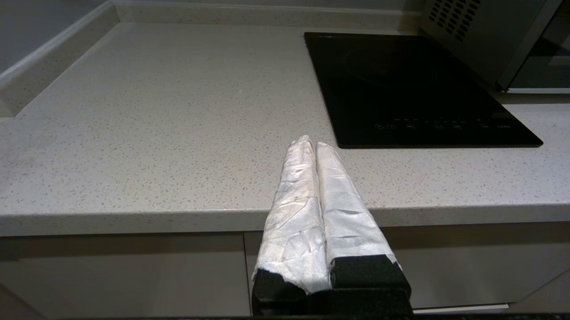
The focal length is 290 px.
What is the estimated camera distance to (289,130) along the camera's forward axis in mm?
421

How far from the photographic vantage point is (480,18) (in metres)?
0.542

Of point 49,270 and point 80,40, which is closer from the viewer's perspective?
point 49,270

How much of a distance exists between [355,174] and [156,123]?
286 mm

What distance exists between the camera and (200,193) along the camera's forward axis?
1.071ft

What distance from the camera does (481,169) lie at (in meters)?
0.381

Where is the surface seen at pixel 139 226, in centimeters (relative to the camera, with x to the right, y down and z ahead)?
(-16.2, 6.9, 32.0)

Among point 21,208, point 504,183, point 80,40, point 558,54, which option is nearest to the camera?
point 21,208

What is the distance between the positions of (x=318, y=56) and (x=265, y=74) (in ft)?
0.424

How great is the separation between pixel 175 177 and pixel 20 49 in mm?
356

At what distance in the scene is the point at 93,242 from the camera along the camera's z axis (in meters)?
0.337

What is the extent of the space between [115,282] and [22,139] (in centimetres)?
22.7

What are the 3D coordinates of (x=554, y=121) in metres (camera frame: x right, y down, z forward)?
(0.451, -0.072, 0.477)

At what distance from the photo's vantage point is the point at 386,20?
719 mm

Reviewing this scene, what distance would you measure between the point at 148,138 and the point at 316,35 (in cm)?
46.7

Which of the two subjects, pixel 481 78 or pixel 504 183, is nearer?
pixel 504 183

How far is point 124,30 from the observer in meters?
0.654

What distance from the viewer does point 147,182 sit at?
33.4 centimetres

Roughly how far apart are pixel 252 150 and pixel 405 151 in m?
0.210

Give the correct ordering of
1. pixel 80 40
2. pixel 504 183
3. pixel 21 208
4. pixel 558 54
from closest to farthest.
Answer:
pixel 21 208 < pixel 504 183 < pixel 558 54 < pixel 80 40

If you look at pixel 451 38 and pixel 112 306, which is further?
pixel 451 38

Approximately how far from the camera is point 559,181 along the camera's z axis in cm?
37.4

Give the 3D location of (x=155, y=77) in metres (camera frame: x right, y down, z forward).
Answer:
(-0.230, -0.154, 0.510)
